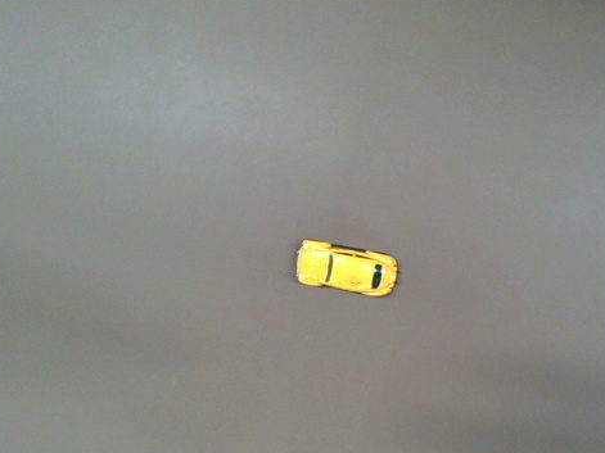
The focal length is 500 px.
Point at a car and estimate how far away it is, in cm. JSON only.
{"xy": [346, 270], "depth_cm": 50.5}
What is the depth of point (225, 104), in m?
0.515
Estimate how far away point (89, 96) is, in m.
0.525
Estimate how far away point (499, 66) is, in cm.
48.8
